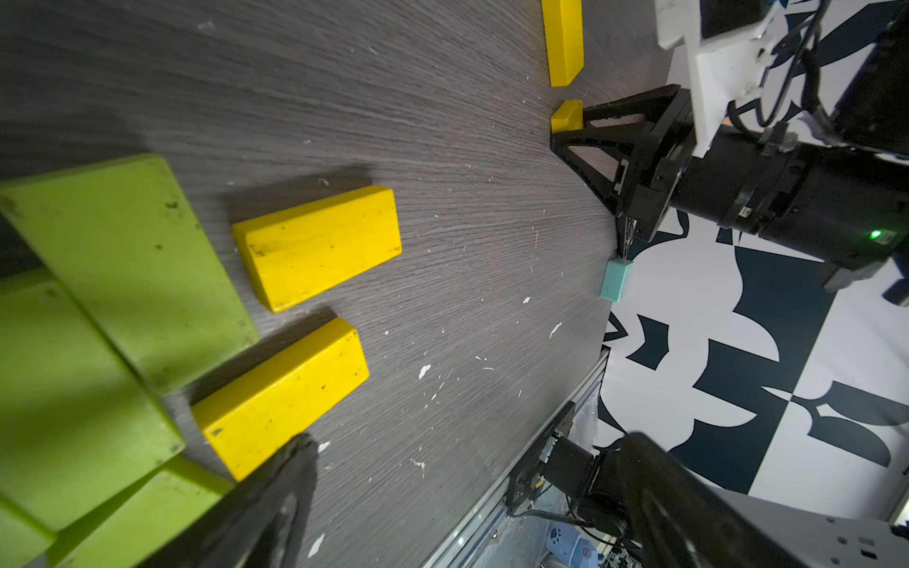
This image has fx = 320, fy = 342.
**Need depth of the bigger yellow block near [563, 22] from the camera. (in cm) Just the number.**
21.4

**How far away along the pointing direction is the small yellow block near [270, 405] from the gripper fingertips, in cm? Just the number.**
2.5

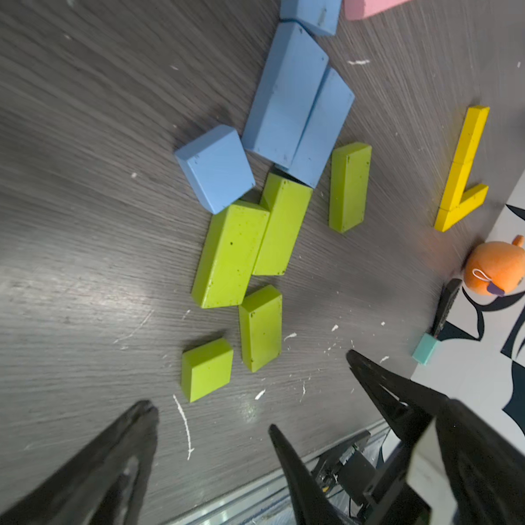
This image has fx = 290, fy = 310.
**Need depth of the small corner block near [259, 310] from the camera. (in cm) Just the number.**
20.5

